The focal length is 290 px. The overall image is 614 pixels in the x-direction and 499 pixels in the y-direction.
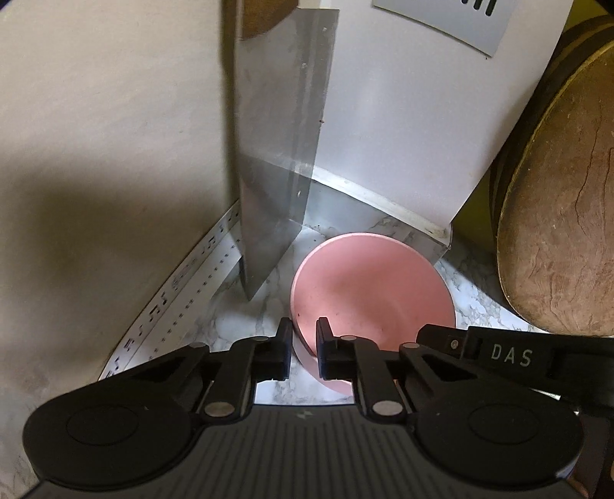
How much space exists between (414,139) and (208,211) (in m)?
0.144

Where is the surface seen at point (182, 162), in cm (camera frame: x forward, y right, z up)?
(10.8, -5.0, 3.9)

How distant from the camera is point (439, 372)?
0.080 m

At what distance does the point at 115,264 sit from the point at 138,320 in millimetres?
42

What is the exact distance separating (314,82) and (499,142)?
0.415ft

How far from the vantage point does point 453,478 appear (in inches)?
1.38

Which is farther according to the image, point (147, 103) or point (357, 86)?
point (357, 86)

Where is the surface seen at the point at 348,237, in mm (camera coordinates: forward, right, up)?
(193, 31, 12)

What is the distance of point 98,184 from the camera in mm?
71

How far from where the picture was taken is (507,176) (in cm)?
15.2

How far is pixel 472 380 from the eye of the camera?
64 mm

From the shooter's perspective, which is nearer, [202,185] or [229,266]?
[202,185]

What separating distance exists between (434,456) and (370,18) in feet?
0.667

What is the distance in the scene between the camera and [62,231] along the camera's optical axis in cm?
6.3

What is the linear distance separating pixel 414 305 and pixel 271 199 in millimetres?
125

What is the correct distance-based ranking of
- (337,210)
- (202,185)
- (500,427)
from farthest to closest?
1. (337,210)
2. (202,185)
3. (500,427)

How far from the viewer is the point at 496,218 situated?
0.589 feet

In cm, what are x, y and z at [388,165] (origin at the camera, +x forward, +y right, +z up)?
(20.4, 6.5, 6.8)

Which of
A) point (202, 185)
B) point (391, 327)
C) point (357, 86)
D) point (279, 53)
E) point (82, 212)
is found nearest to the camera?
point (82, 212)

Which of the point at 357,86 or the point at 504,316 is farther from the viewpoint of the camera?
the point at 504,316

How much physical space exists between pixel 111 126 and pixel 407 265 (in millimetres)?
191

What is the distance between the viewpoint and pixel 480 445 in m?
0.040

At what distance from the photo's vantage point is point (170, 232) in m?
0.124
